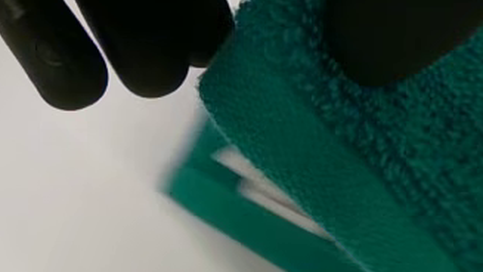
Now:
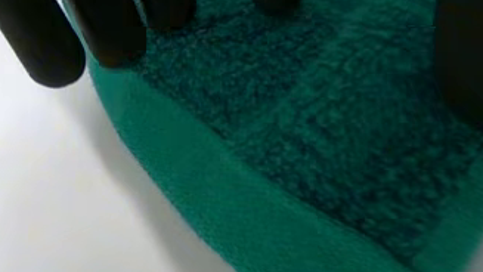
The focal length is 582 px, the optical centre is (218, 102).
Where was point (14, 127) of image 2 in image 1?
[48, 267]
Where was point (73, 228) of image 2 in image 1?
out of view
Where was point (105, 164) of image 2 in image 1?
out of view
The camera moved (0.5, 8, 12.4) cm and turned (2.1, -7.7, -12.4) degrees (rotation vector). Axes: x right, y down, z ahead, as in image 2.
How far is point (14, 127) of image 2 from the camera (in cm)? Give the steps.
Same point in image 1: (48, 267)
Lens distortion: small
Corrected for the turn = (48, 267) rotated by (-2.1, 7.7, 12.4) degrees = (96, 253)
Parallax in y = 253 - 127 = 126 px
Pixels from centre = 253 - 102 = 151 px
Depth = (focal length * move down - pixels from centre * move ahead) / parallax = (582 * 8 - 151 * 12.4) / 126 = (4656 - 1872.4) / 126 = 2783.6 / 126 = 22.1 cm
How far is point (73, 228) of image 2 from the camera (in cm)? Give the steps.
Same point in image 1: out of view, so can't triangulate
Estimated depth ≈ 16.5 cm
